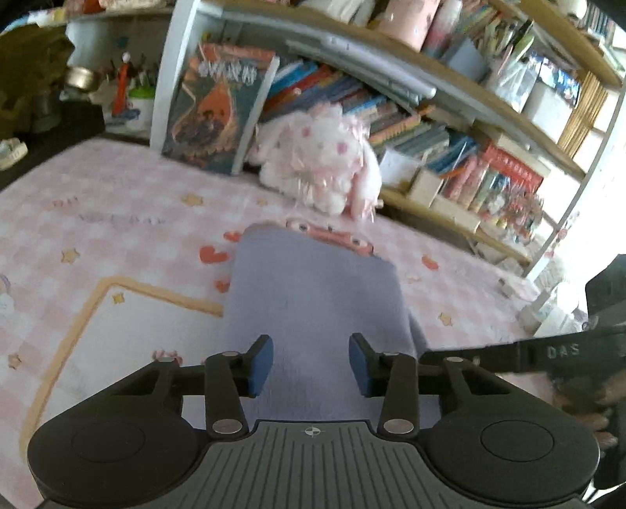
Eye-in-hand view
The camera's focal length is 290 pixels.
Depth of the point at (229,403) from the viewer? It's roughly 6.9 cm from the lens.
How long would a straight line from the point at (229,403) to the point at (349,172) be? Approximately 42.4 cm.
how far between the point at (486,204) and the point at (500,306) Estimated: 24.6 cm.
